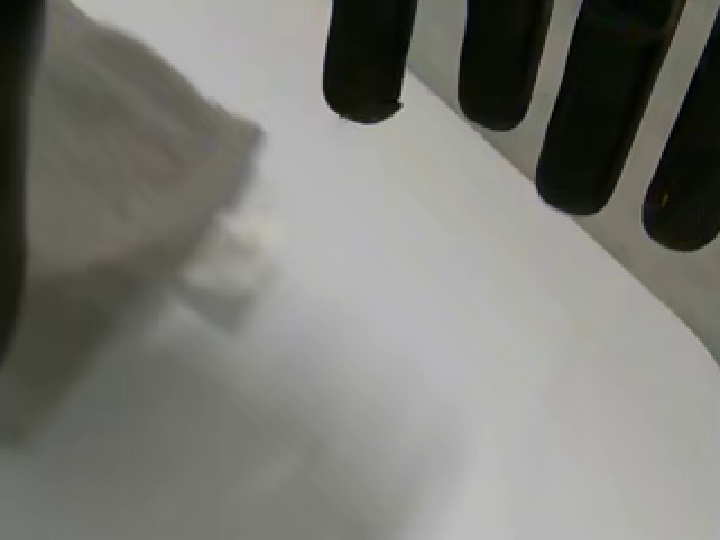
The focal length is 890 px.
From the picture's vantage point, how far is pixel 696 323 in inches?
24.47

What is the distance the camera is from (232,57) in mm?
442

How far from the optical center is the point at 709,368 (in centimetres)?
57.6

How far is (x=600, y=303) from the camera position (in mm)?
518

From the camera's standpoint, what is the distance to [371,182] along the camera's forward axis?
434 millimetres

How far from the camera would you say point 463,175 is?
52.8cm
